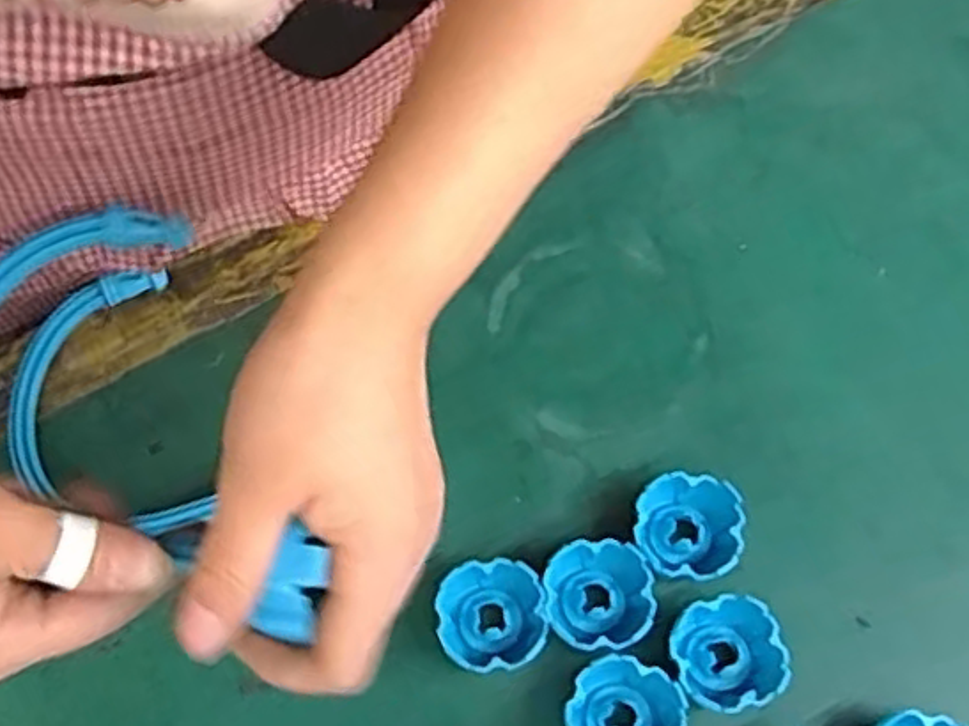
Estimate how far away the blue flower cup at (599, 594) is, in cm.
44.9
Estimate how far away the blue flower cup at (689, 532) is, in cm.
46.5
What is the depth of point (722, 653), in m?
0.427
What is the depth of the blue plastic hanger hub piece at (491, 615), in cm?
44.5
